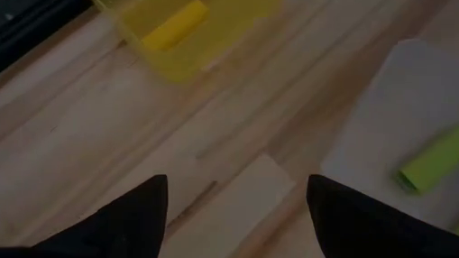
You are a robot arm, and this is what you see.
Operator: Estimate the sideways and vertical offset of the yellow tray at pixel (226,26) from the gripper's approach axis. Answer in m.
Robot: 0.004m to the right, 0.061m up.
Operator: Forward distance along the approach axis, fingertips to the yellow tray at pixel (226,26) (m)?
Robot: 0.232m.
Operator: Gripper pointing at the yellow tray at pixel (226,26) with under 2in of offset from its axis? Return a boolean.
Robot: False
